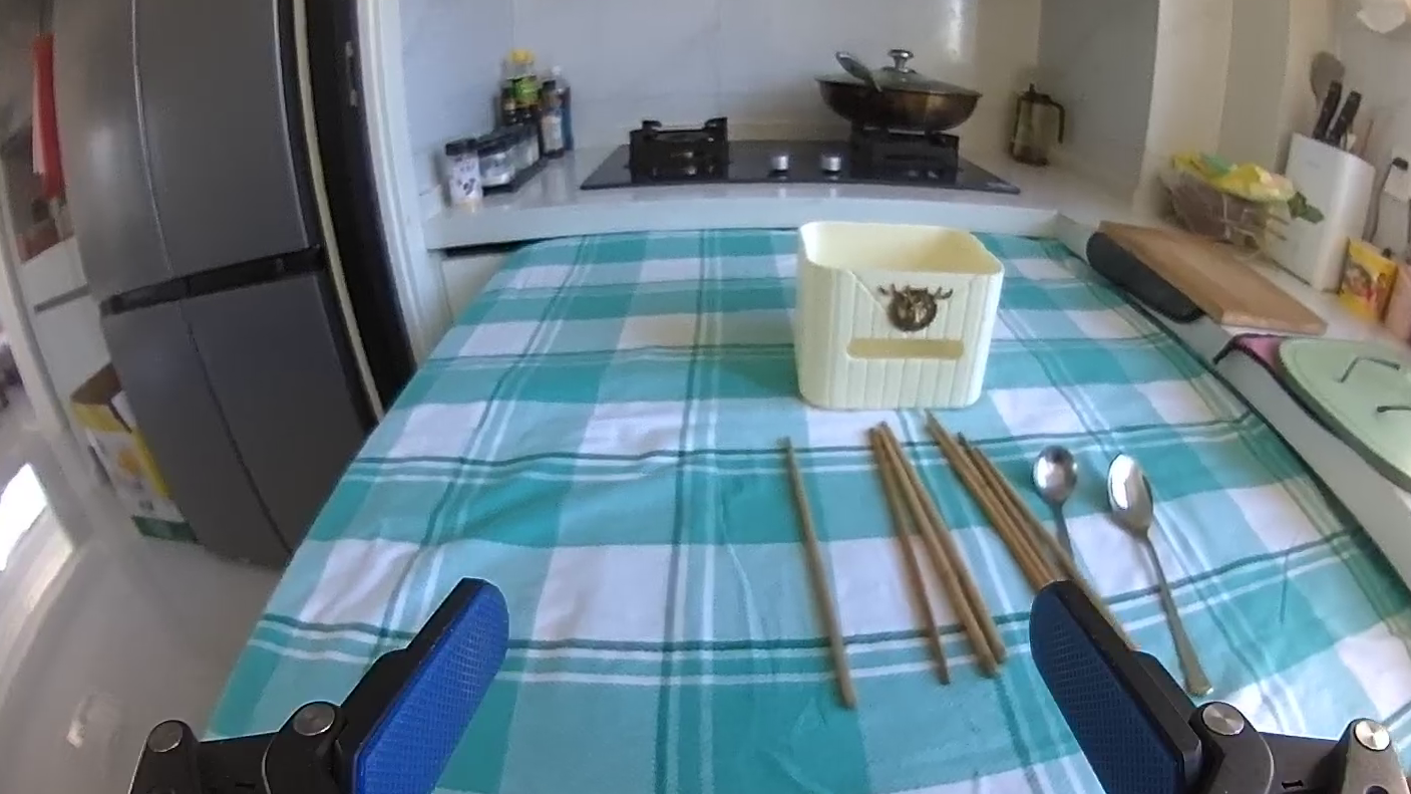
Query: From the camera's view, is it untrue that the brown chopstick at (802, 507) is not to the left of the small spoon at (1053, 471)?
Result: yes
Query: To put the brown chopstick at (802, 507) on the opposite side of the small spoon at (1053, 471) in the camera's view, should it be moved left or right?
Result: right
